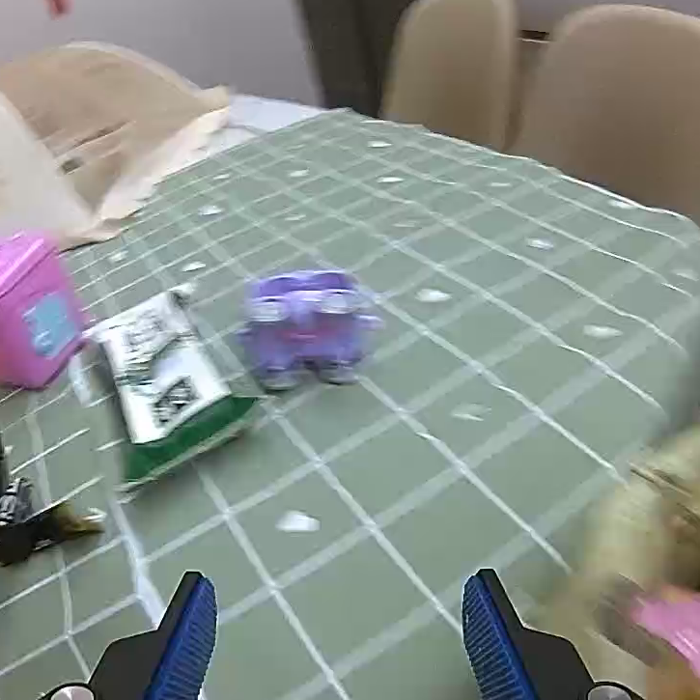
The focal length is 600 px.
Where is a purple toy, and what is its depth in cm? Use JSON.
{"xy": [318, 322], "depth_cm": 31.5}
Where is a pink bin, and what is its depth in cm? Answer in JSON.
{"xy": [12, 304], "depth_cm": 35.0}
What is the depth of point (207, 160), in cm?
68.9
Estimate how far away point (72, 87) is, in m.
0.706
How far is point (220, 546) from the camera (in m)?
0.267
